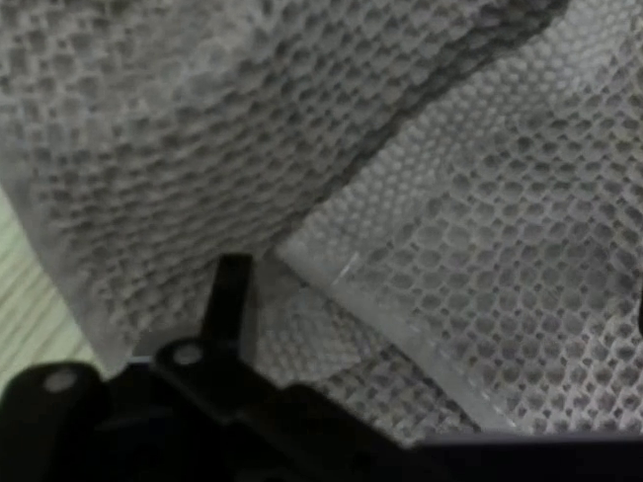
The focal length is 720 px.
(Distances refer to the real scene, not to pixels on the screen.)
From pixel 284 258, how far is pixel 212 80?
49 millimetres

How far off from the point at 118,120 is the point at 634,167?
11.6 cm

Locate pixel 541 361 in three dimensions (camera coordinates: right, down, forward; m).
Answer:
(0.054, 0.029, 0.179)

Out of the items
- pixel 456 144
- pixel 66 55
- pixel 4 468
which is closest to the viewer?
pixel 4 468

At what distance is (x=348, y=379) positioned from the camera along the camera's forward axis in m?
0.18

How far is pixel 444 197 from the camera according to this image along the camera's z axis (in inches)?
6.66

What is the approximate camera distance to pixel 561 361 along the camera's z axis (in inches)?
7.04

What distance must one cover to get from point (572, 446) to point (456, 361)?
0.09m

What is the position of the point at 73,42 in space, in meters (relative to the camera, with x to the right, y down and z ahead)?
(-0.047, -0.038, 0.135)

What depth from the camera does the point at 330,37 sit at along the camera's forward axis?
144mm

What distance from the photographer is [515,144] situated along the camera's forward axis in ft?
0.55

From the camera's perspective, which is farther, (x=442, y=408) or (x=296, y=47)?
(x=442, y=408)

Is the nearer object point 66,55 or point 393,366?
point 66,55

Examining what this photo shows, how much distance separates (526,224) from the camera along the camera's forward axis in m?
0.17

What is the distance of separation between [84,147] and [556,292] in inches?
4.51

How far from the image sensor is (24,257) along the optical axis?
0.517ft

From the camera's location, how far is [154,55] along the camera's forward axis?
0.14 m

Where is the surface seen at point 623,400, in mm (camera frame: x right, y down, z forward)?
(73, 38, 178)

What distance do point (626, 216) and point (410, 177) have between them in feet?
0.17

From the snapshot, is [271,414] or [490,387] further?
[490,387]

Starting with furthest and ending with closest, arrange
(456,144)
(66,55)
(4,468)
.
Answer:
(456,144) > (66,55) > (4,468)

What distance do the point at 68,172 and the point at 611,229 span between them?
0.406 ft

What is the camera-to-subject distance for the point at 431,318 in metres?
0.18
